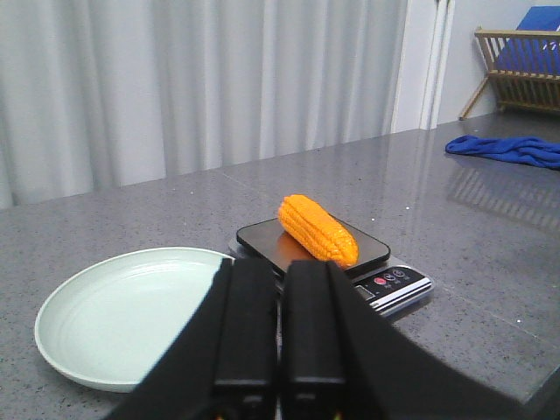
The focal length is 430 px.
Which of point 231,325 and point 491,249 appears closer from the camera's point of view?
point 231,325

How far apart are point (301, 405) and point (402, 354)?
2.0cm

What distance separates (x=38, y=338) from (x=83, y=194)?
403mm

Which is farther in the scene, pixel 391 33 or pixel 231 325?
pixel 391 33

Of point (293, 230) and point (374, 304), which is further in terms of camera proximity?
point (293, 230)

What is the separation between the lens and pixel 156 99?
72.3 centimetres

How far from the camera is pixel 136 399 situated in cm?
6.4

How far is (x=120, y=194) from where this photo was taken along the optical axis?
28.00 inches

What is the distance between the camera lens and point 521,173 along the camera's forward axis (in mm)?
871

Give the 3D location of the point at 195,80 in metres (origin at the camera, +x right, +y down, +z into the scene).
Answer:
(-0.150, -0.195, 0.760)

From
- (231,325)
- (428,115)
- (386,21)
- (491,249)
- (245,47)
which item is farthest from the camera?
(428,115)

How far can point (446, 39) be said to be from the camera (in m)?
1.149

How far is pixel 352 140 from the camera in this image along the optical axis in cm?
108.9

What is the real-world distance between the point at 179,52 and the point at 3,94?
0.904ft

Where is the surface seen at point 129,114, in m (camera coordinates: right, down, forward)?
(-0.250, -0.126, 0.710)

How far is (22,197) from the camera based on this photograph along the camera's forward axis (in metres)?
0.671

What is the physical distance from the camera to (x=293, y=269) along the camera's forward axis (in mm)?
111

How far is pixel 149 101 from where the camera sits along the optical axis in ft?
2.342

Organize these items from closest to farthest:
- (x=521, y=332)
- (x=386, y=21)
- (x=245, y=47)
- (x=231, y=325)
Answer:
1. (x=231, y=325)
2. (x=521, y=332)
3. (x=245, y=47)
4. (x=386, y=21)

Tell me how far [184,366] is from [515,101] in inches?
62.99

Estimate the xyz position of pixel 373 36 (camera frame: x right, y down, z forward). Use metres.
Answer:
(0.217, -0.363, 1.015)

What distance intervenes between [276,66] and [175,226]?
41.9 centimetres

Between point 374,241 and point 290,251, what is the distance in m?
0.100
